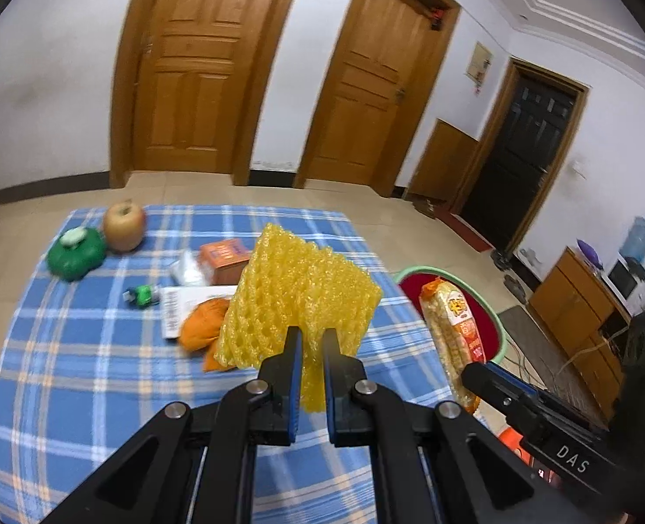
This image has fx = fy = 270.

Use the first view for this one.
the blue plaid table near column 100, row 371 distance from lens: 16.8 cm
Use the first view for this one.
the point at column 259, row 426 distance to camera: 6.3 cm
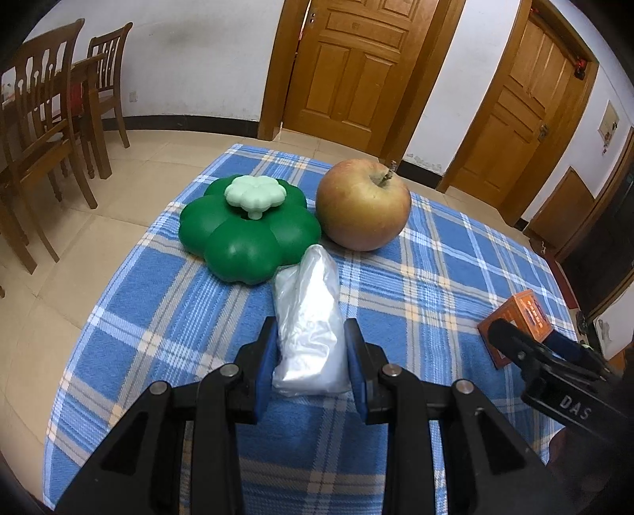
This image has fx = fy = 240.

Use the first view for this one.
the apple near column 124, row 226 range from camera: 26.6 cm
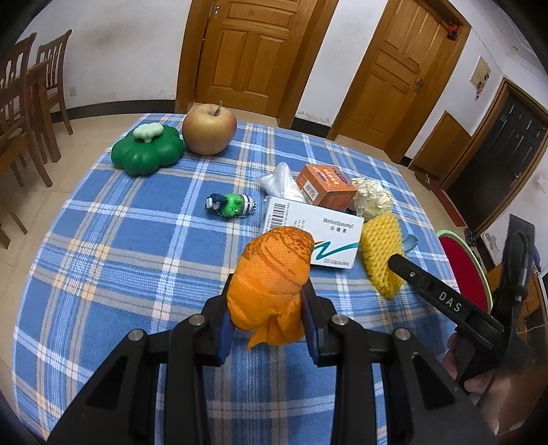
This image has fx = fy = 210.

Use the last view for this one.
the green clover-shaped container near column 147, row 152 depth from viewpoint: 19.1 cm
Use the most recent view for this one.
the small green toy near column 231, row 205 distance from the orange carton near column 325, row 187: 8.9 cm
